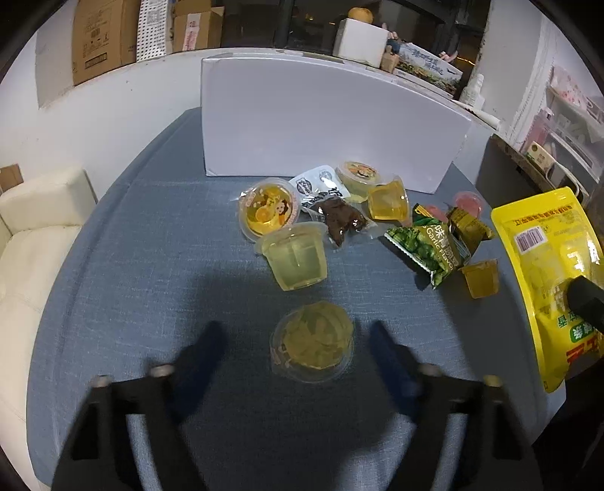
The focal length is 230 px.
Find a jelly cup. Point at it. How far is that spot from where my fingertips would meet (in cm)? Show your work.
Where the fingertips would meet: pixel (297, 321), depth ~ 13.1 cm
Jelly cup: pixel (294, 251), depth ~ 13.0 cm
Ahead = object depth - fingertip depth = 13.0 - 13.1 = -0.1 cm
Right of the fingertips ~ -0.1 cm
Down from the fingertips ~ -4.0 cm
Total distance = sqrt(ahead**2 + right**2 + down**2) = sqrt((-0.1)**2 + (-0.1)**2 + (-4.0)**2) = 4.0 cm
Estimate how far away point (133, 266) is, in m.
0.137
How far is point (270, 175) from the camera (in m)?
0.220
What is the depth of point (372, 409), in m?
0.107
